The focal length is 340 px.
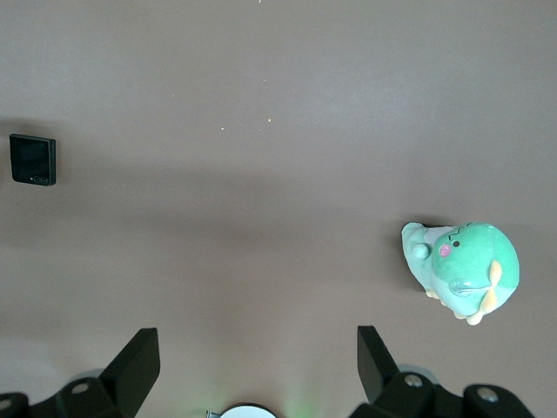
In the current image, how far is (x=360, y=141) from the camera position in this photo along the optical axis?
55.5cm

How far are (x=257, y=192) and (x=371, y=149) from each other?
205 millimetres

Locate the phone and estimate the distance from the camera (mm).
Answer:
[33, 159], 584 mm

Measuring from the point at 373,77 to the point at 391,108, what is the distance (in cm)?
5.6

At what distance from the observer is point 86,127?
58.1 cm

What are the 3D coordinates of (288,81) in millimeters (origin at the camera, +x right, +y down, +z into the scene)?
(13, -208, 542)

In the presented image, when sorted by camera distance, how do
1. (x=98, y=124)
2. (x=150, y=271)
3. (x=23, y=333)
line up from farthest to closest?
(x=23, y=333) > (x=150, y=271) > (x=98, y=124)

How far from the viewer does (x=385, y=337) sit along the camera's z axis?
630 millimetres

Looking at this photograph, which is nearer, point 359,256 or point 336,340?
point 359,256

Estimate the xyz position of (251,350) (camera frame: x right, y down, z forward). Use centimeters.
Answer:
(-5.6, 27.4, 65.7)

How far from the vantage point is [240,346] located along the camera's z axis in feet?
2.153

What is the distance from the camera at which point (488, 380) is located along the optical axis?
635mm

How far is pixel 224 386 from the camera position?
68.0 centimetres

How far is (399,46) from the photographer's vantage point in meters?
0.519

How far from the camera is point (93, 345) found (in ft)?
2.230

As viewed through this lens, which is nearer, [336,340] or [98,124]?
[98,124]

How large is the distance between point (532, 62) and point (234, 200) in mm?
517

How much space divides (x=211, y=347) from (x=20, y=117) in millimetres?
544
